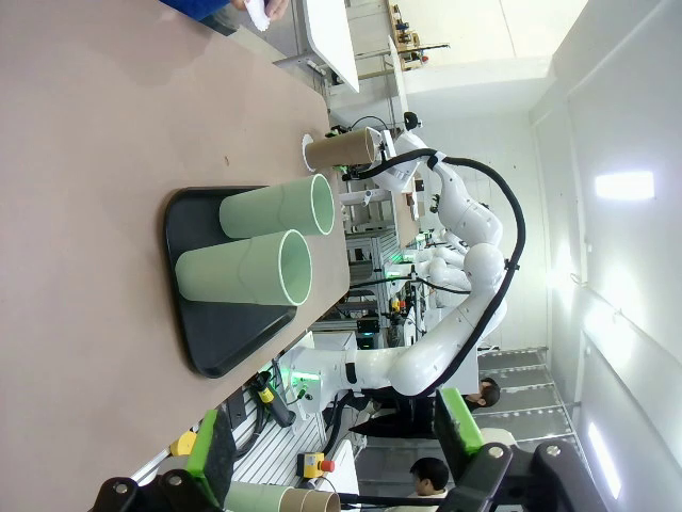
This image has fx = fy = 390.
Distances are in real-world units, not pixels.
From the spot at pixel (193, 96) to the spot at pixel (536, 117) it is 5.02 m.
The depth of the spot at pixel (536, 117) is 4.31 m.
The spot at pixel (631, 336) is at a depth of 2.66 m.
The spot at pixel (600, 252) sits deeper in the scene than the spot at pixel (447, 355), by 2.34 m.
The z-distance from the camera to the spot at pixel (63, 345) is 0.30 m.
